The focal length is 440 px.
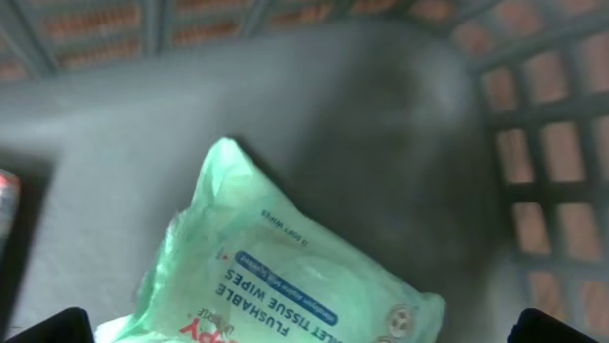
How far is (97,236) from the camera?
162 millimetres

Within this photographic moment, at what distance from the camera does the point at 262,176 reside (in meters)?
0.17

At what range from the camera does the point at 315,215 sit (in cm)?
19.6

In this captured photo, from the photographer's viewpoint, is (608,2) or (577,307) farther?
(577,307)

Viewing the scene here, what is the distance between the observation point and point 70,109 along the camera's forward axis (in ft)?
0.52

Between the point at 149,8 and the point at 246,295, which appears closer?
the point at 149,8

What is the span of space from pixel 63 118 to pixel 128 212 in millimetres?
41

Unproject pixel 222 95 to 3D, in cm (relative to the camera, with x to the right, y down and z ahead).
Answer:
(-3.4, -3.1, 18.1)

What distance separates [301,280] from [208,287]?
0.115ft

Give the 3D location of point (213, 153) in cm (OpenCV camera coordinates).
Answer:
(-3.5, -0.7, 16.6)

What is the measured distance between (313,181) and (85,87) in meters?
0.10

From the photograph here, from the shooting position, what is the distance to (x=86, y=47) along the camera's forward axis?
13.4 centimetres

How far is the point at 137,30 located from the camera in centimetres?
13.3

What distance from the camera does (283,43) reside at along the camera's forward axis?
18.5 cm

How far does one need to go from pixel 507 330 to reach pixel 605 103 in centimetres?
12.7

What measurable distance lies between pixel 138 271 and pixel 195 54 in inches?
3.43

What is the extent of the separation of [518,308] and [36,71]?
241 millimetres

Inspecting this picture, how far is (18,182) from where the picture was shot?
15.0 centimetres

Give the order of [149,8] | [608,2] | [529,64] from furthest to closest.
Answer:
[529,64] > [608,2] > [149,8]

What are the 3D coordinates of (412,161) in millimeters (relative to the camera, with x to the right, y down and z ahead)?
(53, -5, 215)

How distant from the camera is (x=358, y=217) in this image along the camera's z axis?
0.20 metres

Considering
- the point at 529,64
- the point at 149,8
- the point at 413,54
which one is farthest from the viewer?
the point at 413,54

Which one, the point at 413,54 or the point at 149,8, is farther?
the point at 413,54
